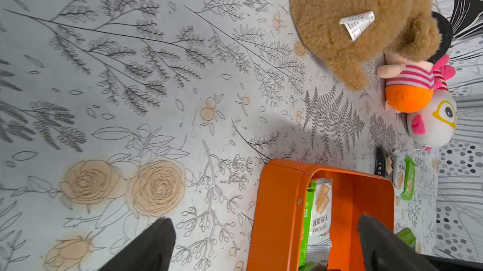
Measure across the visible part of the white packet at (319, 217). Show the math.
Real size ≈ 8.1 cm
Endpoints: (319, 246), (320, 178)
Size in the image = √((320 - 319)² + (246 - 178)²) = 68 px
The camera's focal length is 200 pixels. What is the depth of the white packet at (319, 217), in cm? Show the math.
Distance from the camera = focal length · real size / size in the image = 200 · 8.1 / 68 = 23.8 cm
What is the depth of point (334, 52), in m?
0.223
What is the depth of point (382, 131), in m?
0.393
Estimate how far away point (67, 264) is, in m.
0.120
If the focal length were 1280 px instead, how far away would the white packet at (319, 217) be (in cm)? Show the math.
Distance from the camera = focal length · real size / size in the image = 1280 · 8.1 / 68 = 152.5 cm
